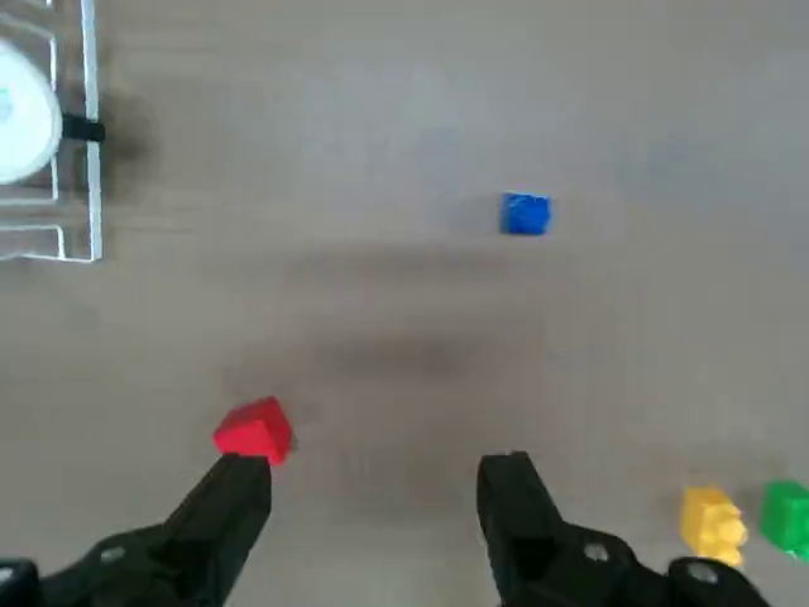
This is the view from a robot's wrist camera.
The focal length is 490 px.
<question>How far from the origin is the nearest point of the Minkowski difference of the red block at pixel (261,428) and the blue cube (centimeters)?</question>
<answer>25.9 centimetres</answer>
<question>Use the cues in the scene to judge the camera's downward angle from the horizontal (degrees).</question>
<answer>77 degrees</answer>
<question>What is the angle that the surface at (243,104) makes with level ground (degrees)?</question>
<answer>0 degrees</answer>
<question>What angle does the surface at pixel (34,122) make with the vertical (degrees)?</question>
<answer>67 degrees</answer>
